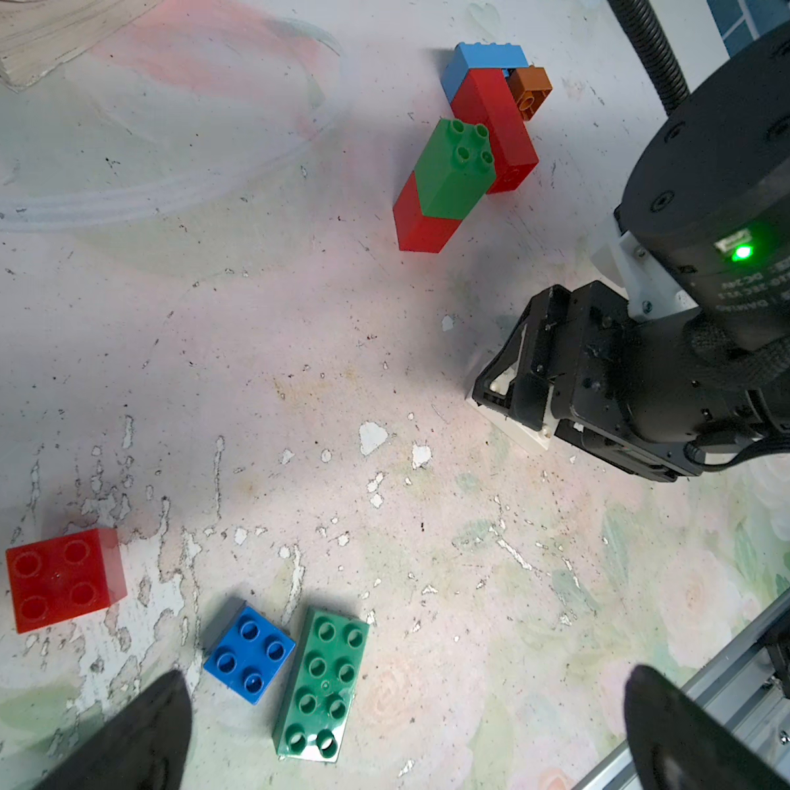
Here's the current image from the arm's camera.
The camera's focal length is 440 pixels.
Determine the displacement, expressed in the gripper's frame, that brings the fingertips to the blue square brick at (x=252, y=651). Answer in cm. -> Move 7.6 cm left, 10.3 cm down and 8.4 cm forward.
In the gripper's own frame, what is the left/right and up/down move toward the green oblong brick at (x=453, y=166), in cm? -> Move 2.7 cm right and 9.6 cm up.
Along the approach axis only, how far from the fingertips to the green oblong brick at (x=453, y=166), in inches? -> 8.9 in or so.
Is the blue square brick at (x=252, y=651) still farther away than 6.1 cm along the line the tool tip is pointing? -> yes
